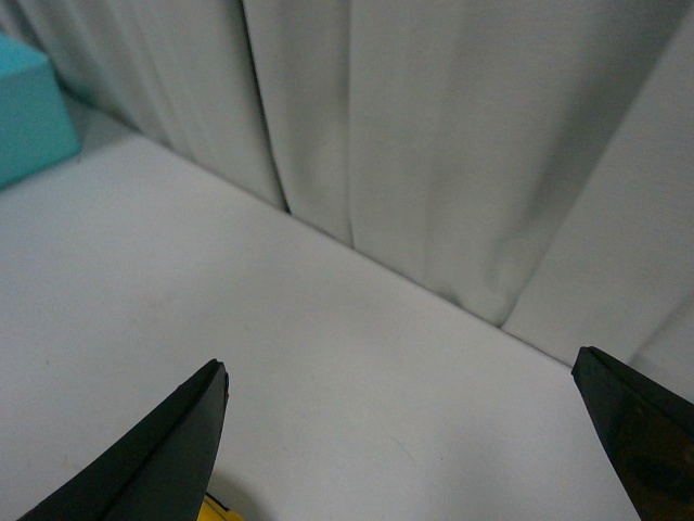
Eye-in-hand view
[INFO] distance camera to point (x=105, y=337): 33 cm
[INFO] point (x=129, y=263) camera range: 39 cm
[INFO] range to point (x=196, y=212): 43 cm
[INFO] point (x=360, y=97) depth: 25 cm
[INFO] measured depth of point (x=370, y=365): 32 cm
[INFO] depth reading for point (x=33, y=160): 45 cm
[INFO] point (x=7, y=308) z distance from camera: 35 cm
